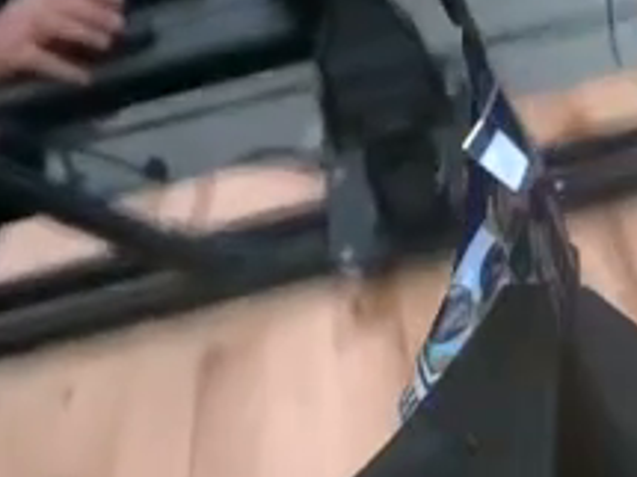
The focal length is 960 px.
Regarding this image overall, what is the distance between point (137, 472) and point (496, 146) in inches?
20.20

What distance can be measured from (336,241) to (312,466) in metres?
0.178

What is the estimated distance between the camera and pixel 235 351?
0.658m

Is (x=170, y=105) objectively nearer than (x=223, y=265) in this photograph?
No

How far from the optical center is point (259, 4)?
97.6 cm

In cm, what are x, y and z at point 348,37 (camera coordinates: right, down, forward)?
(2.0, -12.8, 60.4)

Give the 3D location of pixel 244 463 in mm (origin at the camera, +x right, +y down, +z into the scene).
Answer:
(-40, 129, 576)

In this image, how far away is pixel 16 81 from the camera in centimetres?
96.0

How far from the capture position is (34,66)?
3.100ft

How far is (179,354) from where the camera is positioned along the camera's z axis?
0.673 m

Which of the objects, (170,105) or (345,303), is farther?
(170,105)

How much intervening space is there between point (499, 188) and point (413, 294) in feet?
1.770

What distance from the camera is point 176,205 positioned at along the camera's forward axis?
0.834 m

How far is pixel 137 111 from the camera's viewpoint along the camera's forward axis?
96.3 cm

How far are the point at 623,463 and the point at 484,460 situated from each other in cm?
1.2

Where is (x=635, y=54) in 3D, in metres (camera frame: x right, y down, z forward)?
(0.847, -0.490, 2.450)

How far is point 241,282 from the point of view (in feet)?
2.290

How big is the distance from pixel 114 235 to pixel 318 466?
21.9 centimetres

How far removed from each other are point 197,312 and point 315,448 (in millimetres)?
175

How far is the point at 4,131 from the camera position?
3.136 ft
